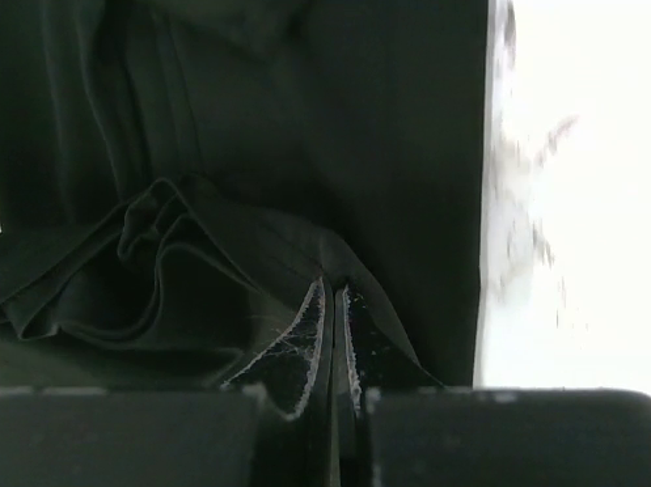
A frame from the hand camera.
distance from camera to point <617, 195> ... 17 centimeters
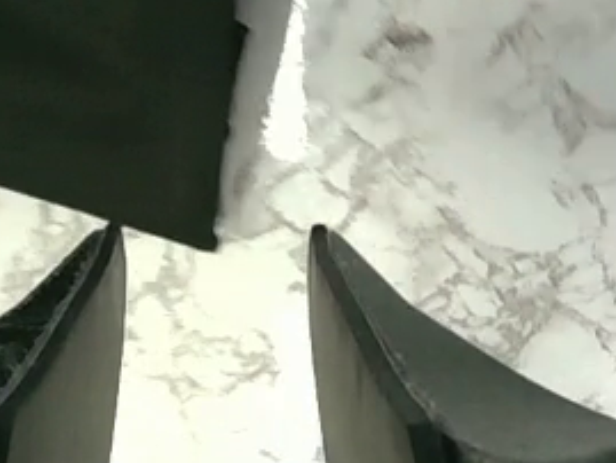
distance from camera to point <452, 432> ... 7 centimeters
